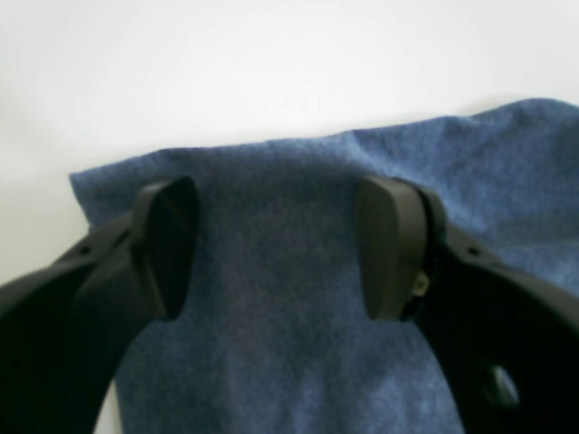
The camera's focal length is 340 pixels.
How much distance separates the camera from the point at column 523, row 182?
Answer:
Its depth is about 13.2 centimetres.
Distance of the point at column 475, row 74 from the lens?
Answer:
The point at column 475, row 74 sits about 13.0 centimetres away.
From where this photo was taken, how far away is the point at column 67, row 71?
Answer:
I'd estimate 11.1 centimetres.
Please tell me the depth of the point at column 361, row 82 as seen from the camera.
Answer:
About 12.4 centimetres.
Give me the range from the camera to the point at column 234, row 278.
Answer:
It's 10.7 centimetres away.
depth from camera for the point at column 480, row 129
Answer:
That's 13.1 centimetres.
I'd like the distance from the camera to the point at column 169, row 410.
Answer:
It's roughly 10.6 centimetres from the lens.
